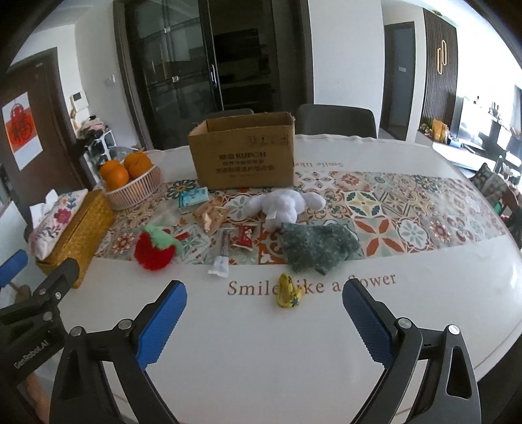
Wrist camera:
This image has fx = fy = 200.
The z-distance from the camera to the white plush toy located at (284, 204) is 0.336 metres.
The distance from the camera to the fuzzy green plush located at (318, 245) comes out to 0.310 metres.
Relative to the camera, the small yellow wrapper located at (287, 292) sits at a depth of 0.270 metres.
